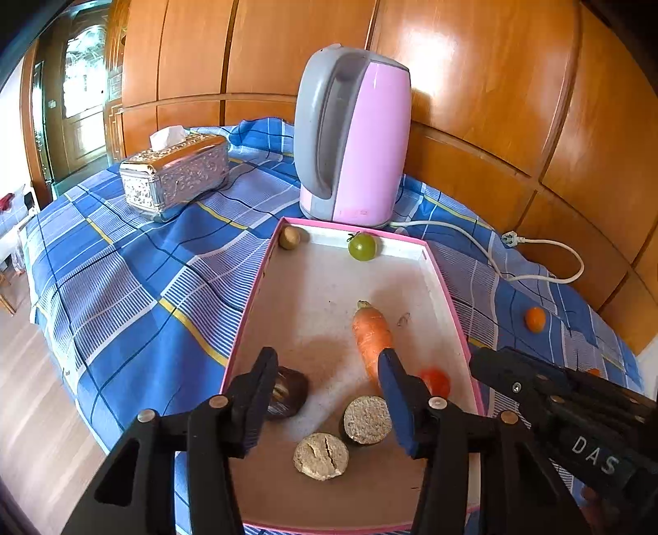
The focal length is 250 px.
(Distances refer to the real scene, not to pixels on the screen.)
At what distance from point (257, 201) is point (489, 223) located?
0.448 m

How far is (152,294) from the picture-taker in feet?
0.715

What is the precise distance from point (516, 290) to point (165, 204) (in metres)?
0.538

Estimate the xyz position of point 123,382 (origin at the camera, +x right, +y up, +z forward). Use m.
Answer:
(-0.168, -0.079, 0.146)

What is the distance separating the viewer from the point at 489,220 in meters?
0.426

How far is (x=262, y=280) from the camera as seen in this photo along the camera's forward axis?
22.8 centimetres

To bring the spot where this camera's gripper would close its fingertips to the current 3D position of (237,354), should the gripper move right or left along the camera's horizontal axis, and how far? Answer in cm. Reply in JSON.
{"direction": "left", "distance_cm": 6.3}

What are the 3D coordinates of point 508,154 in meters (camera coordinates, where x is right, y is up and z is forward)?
(0.340, 0.248, 0.333)

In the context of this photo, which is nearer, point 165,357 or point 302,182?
point 165,357

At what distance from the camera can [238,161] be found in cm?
47.4

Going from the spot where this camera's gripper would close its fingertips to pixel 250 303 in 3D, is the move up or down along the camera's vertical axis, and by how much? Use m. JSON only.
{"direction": "up", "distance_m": 0.021}

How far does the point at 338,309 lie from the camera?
23.9 centimetres

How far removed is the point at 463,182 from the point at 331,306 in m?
0.384

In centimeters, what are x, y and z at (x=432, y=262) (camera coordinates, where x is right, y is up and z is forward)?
(12.2, 2.8, 27.4)

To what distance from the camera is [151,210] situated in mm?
298

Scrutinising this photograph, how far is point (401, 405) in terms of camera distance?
80mm

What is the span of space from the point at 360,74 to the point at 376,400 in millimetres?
302

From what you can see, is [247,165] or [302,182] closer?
[302,182]

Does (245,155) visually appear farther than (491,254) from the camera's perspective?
Yes

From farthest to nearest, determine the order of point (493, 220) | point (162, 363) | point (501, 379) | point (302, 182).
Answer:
point (493, 220) > point (302, 182) > point (162, 363) > point (501, 379)

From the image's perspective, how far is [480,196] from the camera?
41.0 cm

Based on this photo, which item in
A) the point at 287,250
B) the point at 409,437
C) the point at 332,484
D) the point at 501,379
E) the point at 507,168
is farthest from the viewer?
the point at 507,168

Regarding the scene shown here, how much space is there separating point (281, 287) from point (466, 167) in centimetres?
41.3

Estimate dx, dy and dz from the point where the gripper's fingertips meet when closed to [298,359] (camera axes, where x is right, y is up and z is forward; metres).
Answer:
(-0.022, -0.023, 0.065)

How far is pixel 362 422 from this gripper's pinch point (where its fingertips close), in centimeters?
5.6

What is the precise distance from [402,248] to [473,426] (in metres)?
0.263

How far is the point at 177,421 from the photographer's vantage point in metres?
0.066
